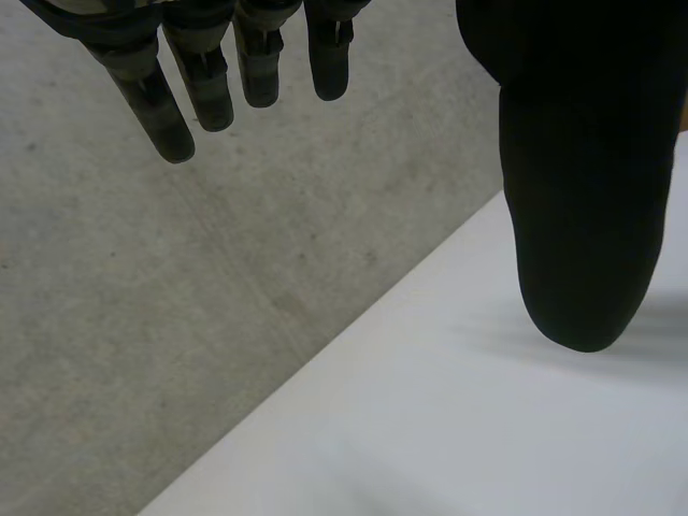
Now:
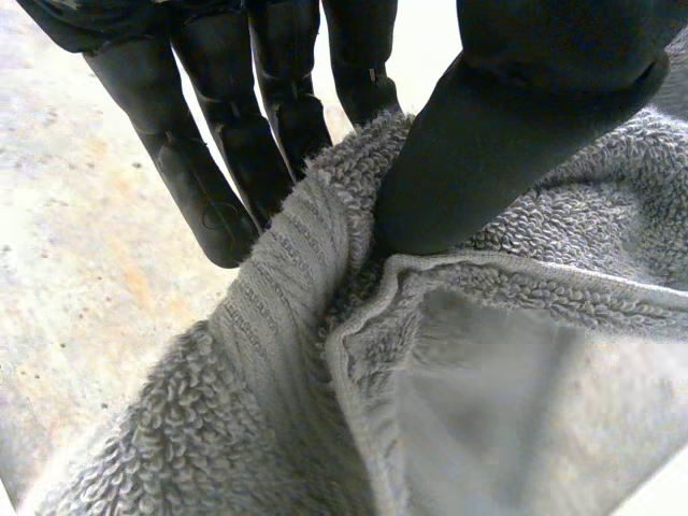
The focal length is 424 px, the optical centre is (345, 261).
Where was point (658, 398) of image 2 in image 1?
[365, 265]
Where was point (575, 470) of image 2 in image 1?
[296, 323]
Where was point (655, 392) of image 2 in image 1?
[363, 261]
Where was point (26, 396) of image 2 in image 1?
out of view
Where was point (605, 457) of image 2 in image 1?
[321, 311]
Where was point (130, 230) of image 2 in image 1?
out of view
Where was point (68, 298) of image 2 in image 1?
out of view
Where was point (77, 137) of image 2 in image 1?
out of view
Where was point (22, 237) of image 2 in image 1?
out of view
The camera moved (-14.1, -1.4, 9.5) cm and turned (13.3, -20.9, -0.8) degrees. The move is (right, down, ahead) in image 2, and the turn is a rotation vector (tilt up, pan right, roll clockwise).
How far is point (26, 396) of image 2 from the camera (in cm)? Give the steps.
Match in image 1: out of view, so can't triangulate
Estimated depth: about 50.4 cm
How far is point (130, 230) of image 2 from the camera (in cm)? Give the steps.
Match in image 1: out of view, so can't triangulate
Estimated depth: about 58.2 cm
